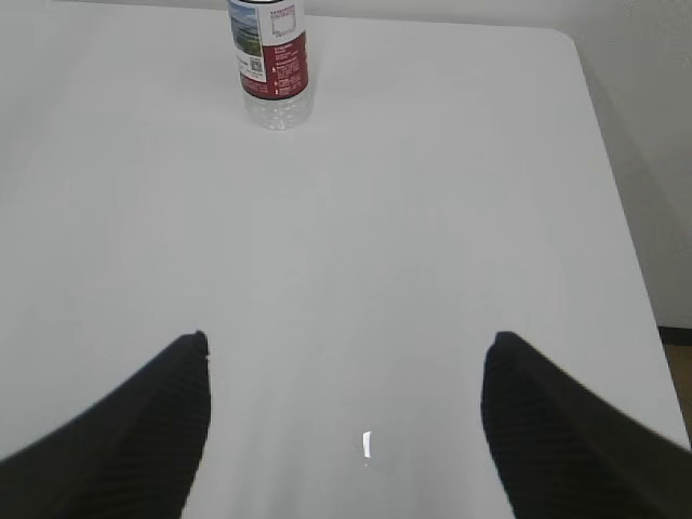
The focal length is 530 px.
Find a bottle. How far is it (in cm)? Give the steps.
Position in the image: (267, 27)
Endpoints: (239, 66), (306, 61)
Size in the image = sqrt((306 - 239)^2 + (66 - 61)^2) = 67 px
Actual size: about 5.7 cm
Depth = focal length * actual size / size in the image = 530 * 5.7 / 67 = 45.1 cm
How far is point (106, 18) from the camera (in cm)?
60.0
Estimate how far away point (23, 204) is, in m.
0.433
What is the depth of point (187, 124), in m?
0.495
